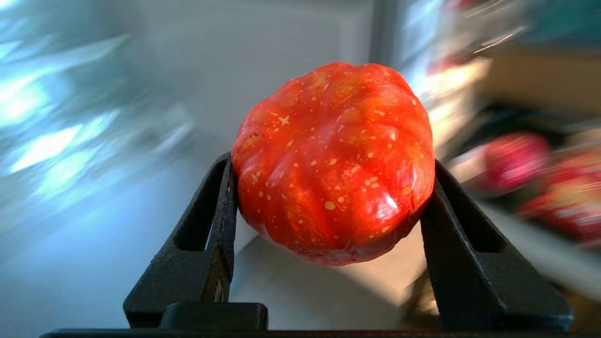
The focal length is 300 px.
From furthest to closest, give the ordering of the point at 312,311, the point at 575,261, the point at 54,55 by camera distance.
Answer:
the point at 312,311, the point at 54,55, the point at 575,261

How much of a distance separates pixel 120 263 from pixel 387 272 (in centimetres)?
103.8

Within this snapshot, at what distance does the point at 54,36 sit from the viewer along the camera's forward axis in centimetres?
57.8

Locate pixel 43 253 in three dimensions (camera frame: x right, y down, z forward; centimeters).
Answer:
(-54.1, 17.9, 63.8)

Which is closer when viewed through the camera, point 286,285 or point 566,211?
point 566,211

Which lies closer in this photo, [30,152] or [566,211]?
[566,211]

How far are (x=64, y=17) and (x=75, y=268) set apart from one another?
0.539 meters

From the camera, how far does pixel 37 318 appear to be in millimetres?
678

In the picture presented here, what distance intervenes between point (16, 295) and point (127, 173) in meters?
0.320

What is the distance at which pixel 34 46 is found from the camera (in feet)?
1.853

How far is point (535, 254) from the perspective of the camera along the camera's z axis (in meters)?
0.390

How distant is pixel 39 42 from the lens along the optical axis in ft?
1.862

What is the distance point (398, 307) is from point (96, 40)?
1.296 metres

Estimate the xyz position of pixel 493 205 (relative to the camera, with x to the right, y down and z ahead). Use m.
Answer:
(0.281, 0.054, 0.440)

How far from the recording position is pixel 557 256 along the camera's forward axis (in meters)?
0.384

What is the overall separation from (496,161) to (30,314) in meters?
0.955

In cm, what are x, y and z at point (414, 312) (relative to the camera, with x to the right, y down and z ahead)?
(41.8, 53.0, 111.2)

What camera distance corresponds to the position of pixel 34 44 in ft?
1.854

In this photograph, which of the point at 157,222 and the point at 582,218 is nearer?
the point at 582,218

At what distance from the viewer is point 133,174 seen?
0.725 m

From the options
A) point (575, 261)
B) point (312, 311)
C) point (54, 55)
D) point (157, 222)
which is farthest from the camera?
point (312, 311)

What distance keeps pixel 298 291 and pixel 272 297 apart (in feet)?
0.374

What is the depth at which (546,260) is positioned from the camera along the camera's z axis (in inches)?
15.23
